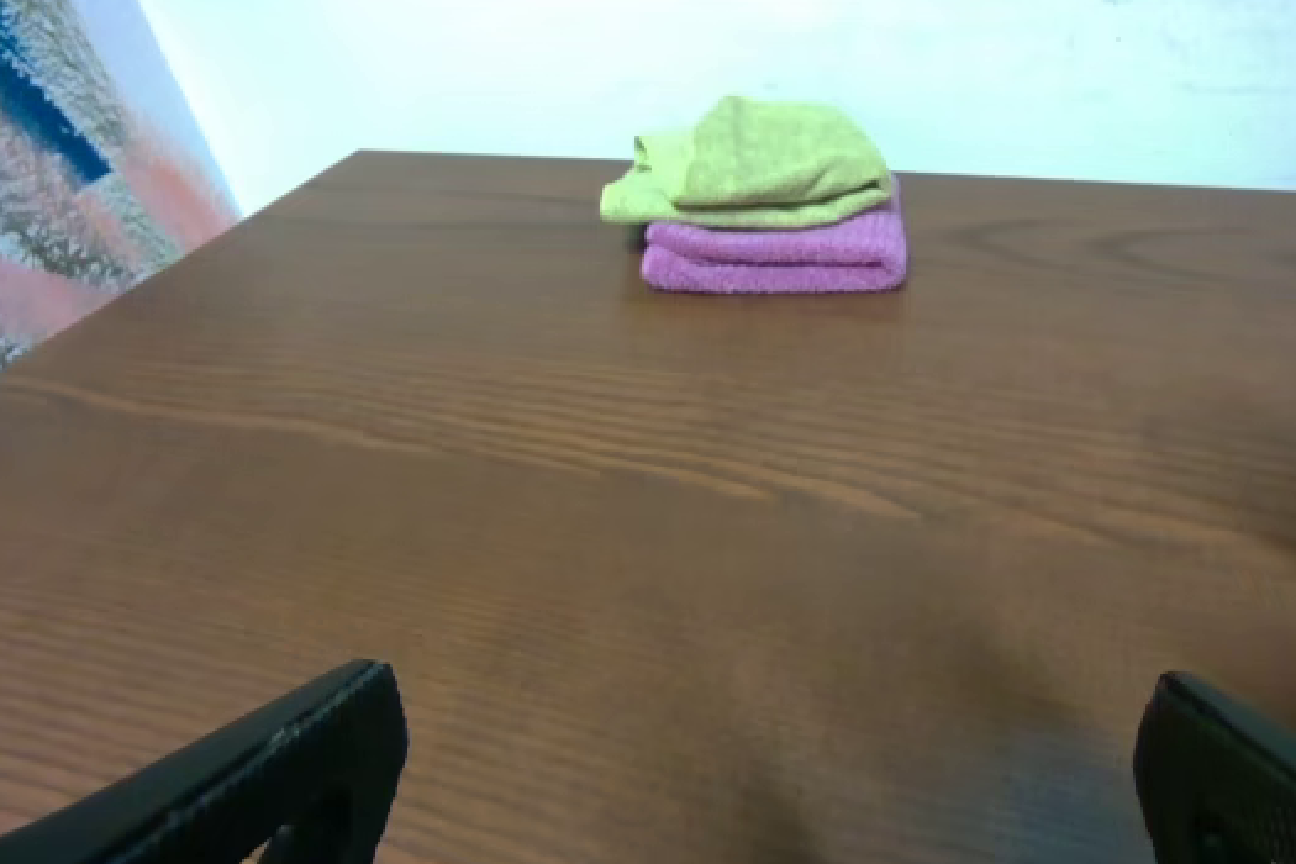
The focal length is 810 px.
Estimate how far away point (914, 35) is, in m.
0.55
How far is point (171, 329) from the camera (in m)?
0.47
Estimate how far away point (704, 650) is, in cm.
27.8
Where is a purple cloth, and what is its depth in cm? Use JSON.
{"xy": [843, 257], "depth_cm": 44.1}
